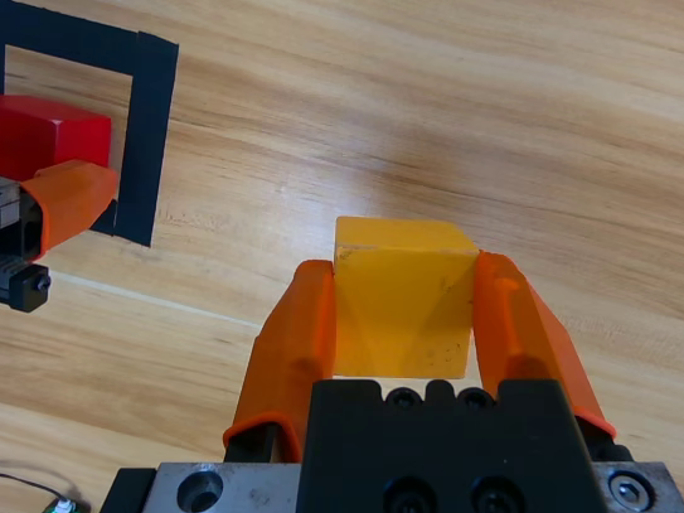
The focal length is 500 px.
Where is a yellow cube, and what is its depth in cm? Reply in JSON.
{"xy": [403, 271], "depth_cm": 13.7}
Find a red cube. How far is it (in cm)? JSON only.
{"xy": [32, 134], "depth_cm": 20.0}
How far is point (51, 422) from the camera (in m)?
0.290
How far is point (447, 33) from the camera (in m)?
0.223
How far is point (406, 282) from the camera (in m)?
0.139
